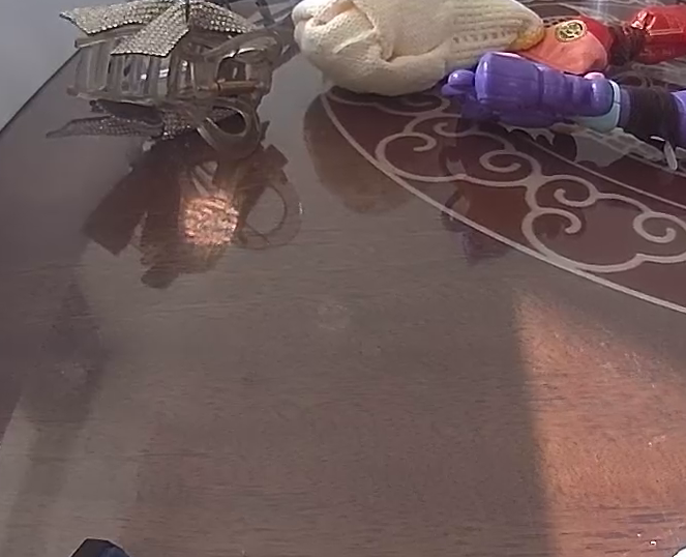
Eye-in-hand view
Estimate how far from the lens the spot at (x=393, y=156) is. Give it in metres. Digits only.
0.213

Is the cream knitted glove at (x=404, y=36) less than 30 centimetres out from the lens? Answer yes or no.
yes

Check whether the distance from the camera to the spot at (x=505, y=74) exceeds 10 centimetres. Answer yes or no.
yes

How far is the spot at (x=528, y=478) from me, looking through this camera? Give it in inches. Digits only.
4.8

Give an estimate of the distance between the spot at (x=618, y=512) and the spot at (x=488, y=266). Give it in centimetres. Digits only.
7.6

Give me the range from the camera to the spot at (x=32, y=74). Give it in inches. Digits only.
11.3

